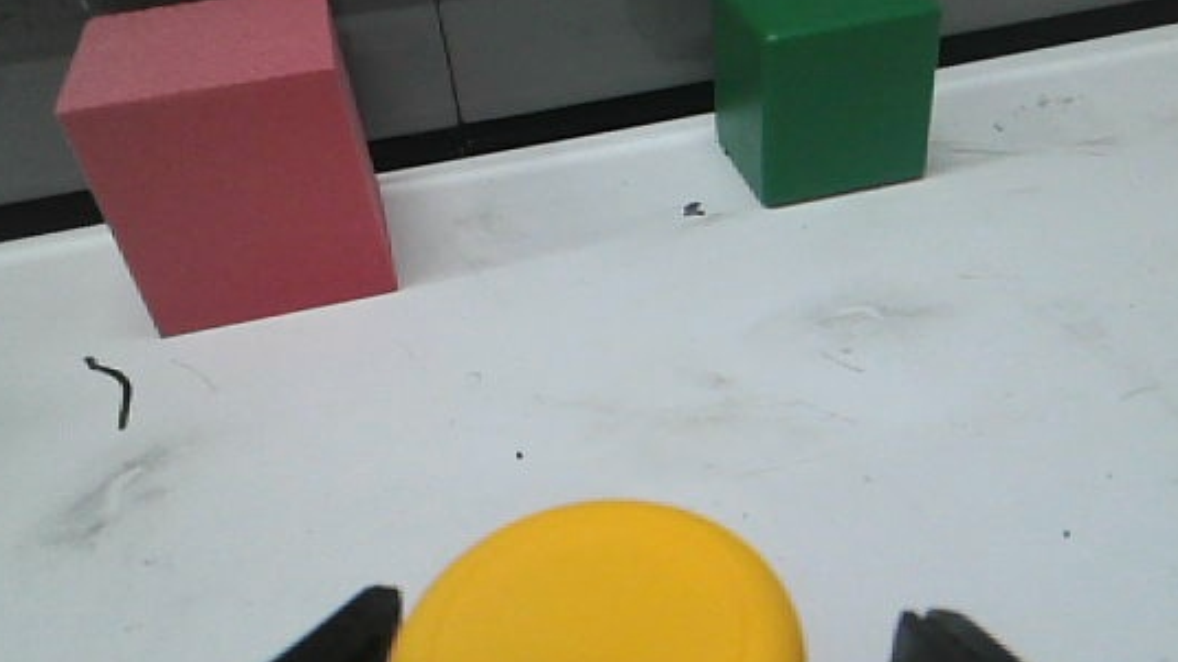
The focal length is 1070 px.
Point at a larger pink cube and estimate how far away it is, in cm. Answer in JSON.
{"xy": [212, 122], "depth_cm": 24.0}
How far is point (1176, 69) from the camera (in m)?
0.35
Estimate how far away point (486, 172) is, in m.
0.33
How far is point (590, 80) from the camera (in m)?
0.34
